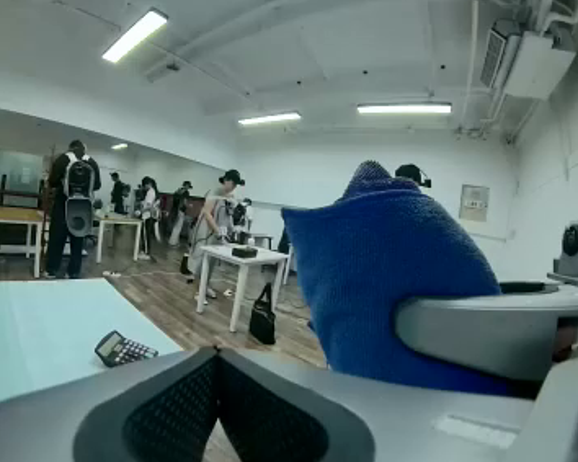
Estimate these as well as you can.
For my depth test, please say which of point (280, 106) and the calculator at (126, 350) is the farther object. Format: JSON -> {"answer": "point (280, 106)"}
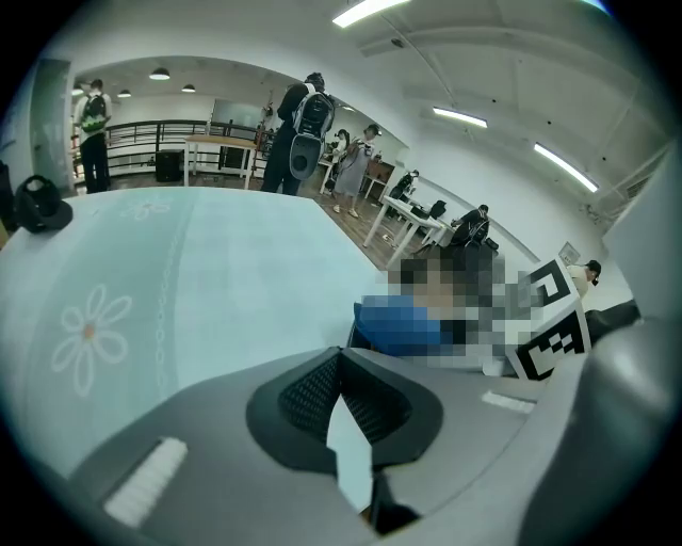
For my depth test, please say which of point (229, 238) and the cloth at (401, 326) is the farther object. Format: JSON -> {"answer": "point (229, 238)"}
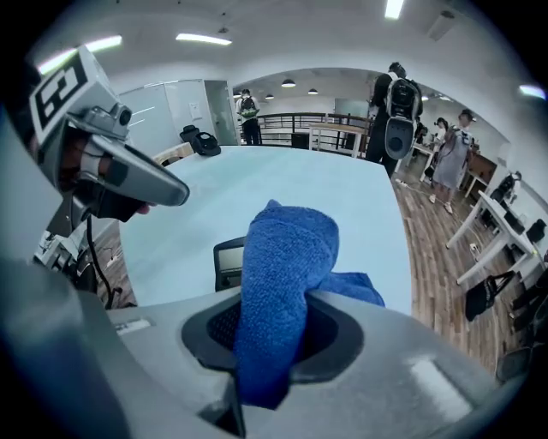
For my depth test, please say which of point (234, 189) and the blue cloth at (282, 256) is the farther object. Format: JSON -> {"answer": "point (234, 189)"}
